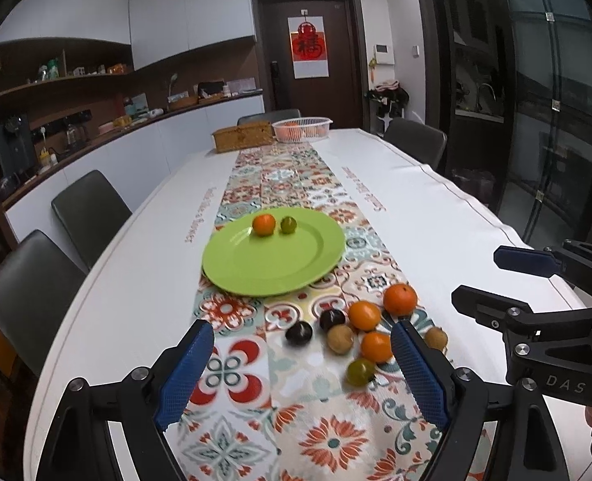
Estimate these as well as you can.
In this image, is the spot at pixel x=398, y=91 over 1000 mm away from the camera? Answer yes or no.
Yes.
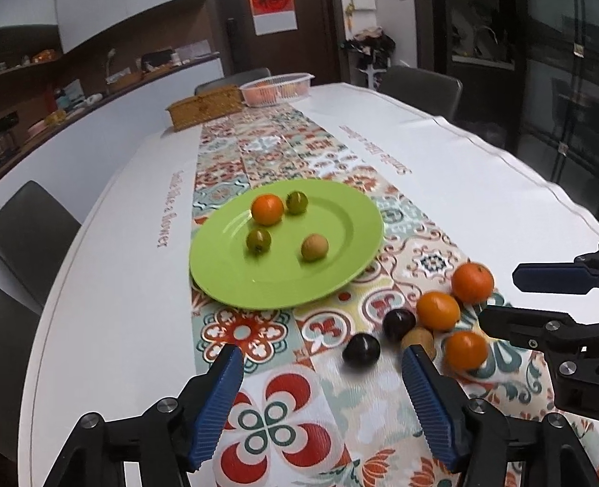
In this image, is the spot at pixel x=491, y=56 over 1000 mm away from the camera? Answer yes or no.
Yes.
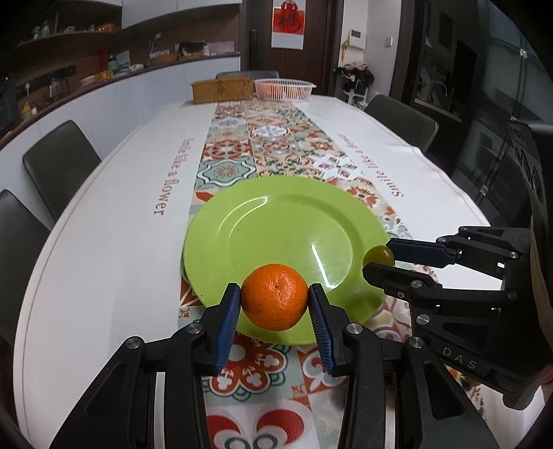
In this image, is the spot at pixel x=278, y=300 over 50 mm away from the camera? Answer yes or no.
Yes.
